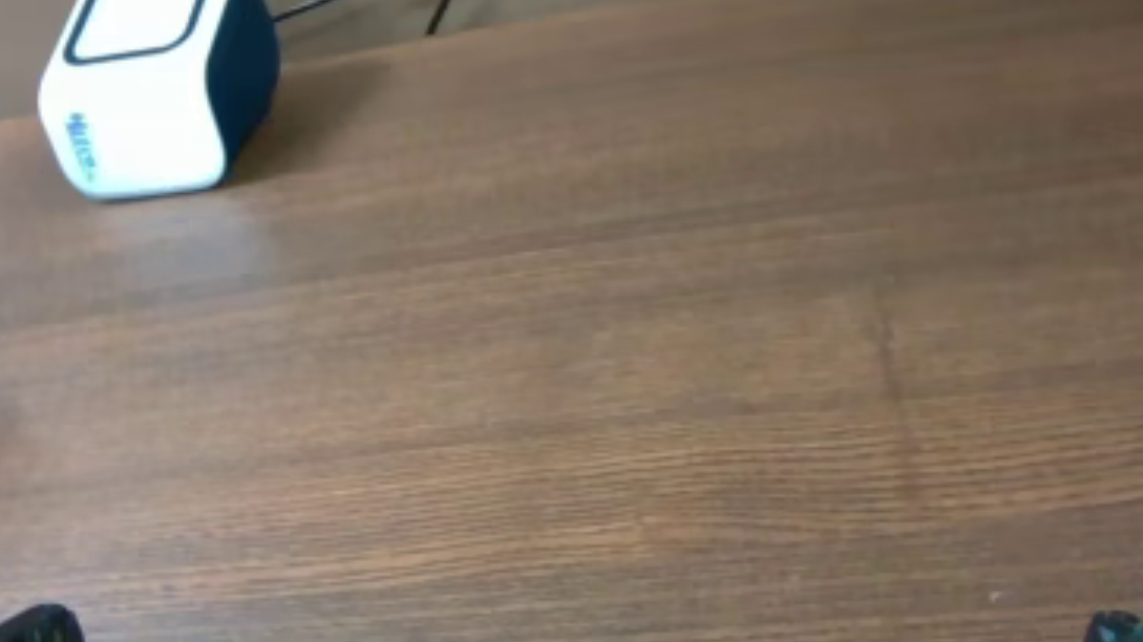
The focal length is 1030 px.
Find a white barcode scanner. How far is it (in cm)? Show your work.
Pixel: (162, 67)
Opposite edges: (42, 85), (278, 48)
Apparent span = sqrt((278 - 42)^2 + (85 - 48)^2) = 239 px
Physical span: about 11.4 cm
Distance from the camera = focal length * physical span / apparent span = 1030 * 11.4 / 239 = 49.1 cm
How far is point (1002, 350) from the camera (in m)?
0.306
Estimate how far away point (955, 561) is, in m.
0.253
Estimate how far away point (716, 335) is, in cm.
33.7
